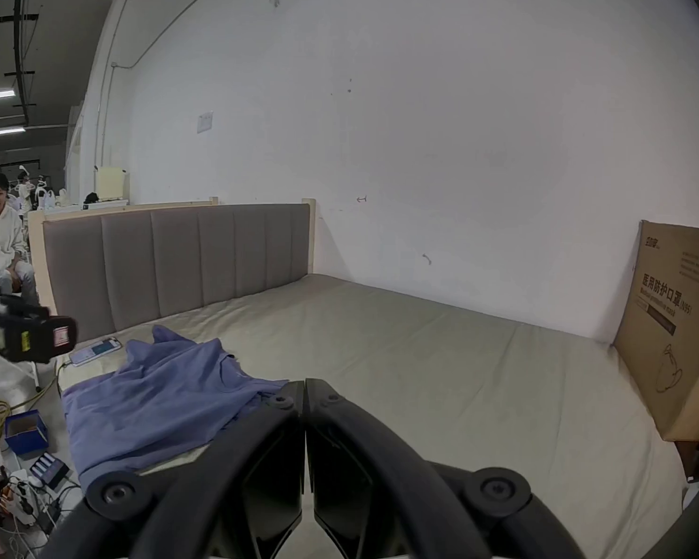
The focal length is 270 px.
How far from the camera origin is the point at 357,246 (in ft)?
4.180

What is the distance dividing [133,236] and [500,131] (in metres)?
1.317

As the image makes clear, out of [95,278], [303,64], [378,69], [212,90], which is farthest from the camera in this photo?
[212,90]

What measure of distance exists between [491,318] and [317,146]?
44.58 inches

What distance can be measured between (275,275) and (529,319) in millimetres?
1104

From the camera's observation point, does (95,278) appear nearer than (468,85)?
Yes

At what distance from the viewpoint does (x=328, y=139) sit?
1.214 metres

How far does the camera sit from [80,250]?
448 mm

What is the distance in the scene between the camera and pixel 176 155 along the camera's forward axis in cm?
195.5

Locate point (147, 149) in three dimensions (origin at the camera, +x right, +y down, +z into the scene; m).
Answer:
(-2.396, -1.574, 2.330)

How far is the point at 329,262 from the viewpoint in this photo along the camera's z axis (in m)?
1.375

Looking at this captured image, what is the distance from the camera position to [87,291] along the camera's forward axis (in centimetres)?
48.1

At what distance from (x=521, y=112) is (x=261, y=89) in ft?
4.773

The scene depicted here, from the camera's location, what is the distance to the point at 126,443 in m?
0.264

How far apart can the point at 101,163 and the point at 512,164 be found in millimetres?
4757

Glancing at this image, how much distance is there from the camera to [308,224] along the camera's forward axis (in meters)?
1.301

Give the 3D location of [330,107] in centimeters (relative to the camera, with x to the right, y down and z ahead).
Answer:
(-7.2, -86.0, 116.1)

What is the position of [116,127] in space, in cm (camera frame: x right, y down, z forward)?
(-344.2, -232.4, 252.4)

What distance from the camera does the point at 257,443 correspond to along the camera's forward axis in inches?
2.46

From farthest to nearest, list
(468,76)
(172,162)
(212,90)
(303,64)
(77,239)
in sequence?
1. (172,162)
2. (212,90)
3. (303,64)
4. (468,76)
5. (77,239)

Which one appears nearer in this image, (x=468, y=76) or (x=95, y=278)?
(x=95, y=278)

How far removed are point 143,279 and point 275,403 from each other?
2.631 feet

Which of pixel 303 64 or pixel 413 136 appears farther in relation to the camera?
pixel 303 64
